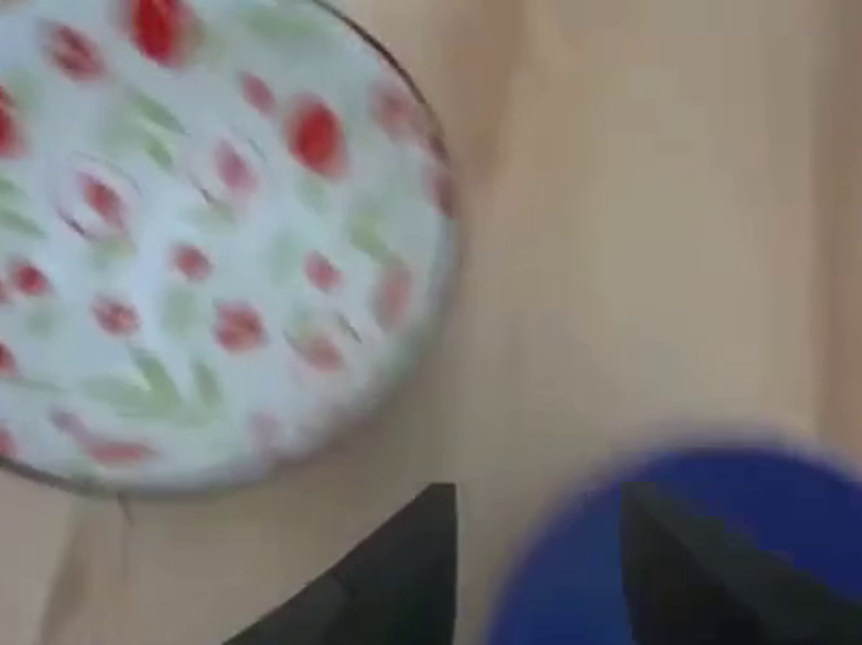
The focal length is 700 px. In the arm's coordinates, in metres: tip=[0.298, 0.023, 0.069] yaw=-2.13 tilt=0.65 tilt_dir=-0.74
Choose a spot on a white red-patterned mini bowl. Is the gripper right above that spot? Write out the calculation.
White red-patterned mini bowl: pixel (147, 194)
Where the gripper would land: (477, 547)
Gap right in the picture ≈ -0.092 m
Gap up in the picture ≈ 0.089 m
Picture right, in the arm's axes = (cos(yaw), sin(yaw)) = (cos(-2.13), sin(-2.13)) = (-0.531, -0.848)
Picture up, in the arm's axes = (-sin(yaw), cos(yaw)) = (0.848, -0.531)
Move = gap right × picture right + gap up × picture up = -0.092 × (-0.531, -0.848) + 0.089 × (0.848, -0.531) = (0.124, 0.031) m
Goal = tip + move = (0.298, 0.023) + (0.124, 0.031) = (0.422, 0.054) m
Length of the move = √(0.124² + 0.031²) = 0.128 m
Lined up (within 0.02 m)? 0.128 ≥ 0.02, so no
